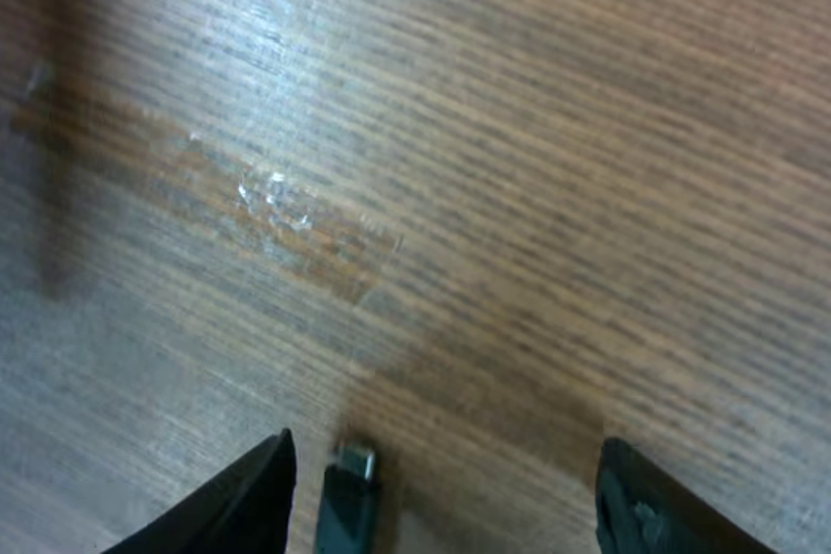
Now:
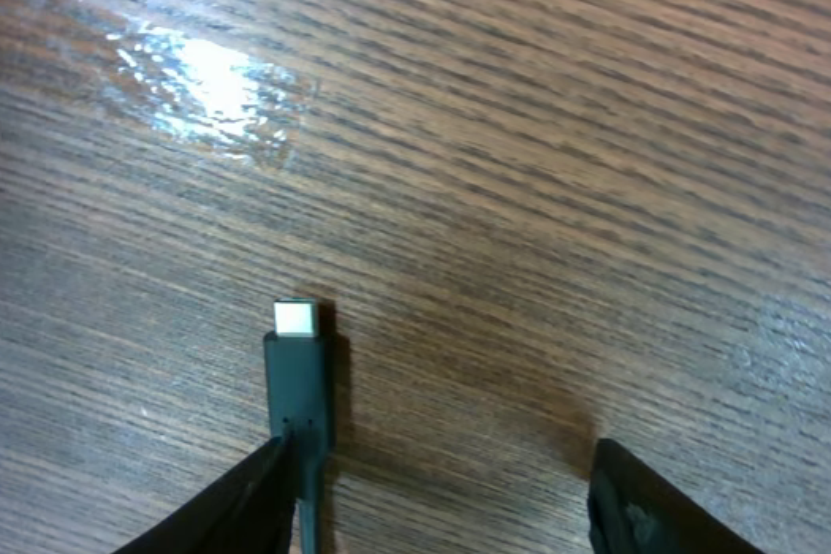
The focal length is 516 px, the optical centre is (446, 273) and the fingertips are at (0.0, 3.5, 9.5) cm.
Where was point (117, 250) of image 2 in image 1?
[203, 351]
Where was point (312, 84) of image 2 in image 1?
[396, 239]
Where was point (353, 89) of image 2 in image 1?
[430, 248]
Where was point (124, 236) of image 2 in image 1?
[210, 340]
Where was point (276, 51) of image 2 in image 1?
[369, 208]
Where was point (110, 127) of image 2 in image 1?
[219, 249]
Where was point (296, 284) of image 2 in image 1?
[352, 406]
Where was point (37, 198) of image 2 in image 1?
[145, 297]
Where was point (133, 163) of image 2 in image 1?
[231, 280]
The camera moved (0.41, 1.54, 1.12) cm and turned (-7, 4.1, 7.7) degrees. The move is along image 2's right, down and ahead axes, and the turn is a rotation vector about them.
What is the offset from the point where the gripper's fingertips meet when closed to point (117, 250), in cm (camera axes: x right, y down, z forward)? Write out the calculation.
In image 1: (203, 351)
Lens distortion: small
Corrected for the turn = (203, 351) rotated by (7, -4.1, -7.7) degrees = (169, 324)
Disparity in y = 324 - 250 = 74 px
Pixels from centre = 324 - 273 = 51 px
Depth = (focal length · move down - pixels from centre · move ahead) / disparity = (516 · 1.54 - 51 · 1.12) / 74 = (794.64 - 57.12) / 74 = 737.52 / 74 = 10.0 cm
Right of the camera = (x - centre x) · depth / focal length = (117 - 446) · 10.0 / 516 = -6.4 cm
Down from the camera = (y - centre y) · depth / focal length = (250 - 273) · 10.0 / 516 = -0.4 cm
From the fingertips = (right, down, depth) - fingertips = (-6.4, -0.4, 10.0) - (0.0, 3.5, 9.5) = (-6.4, -3.9, 0.5) cm
Between the fingers? no
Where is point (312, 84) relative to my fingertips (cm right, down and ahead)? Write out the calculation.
In image 1: (396, 239)
Lens distortion: small
Corrected for the turn = (396, 239) rotated by (7, -4.1, -7.7) degrees = (349, 184)
Disparity in y = 184 - 84 = 100 px
Pixels from centre = 184 - 273 = -89 px
Depth = (focal length · move down - pixels from centre · move ahead) / disparity = (516 · 1.54 - (-89) · 1.12) / 100 = (794.64 - (-99.68)) / 100 = 894.32 / 100 = 8.9 cm
Right of the camera = (x - centre x) · depth / focal length = (312 - 446) · 8.9 / 516 = -2.3 cm
Down from the camera = (y - centre y) · depth / focal length = (84 - 273) · 8.9 / 516 = -3.3 cm
From the fingertips = (right, down, depth) - fingertips = (-2.3, -3.3, 8.9) - (0.0, 3.5, 9.5) = (-2.3, -6.8, -0.6) cm
Between the fingers? no
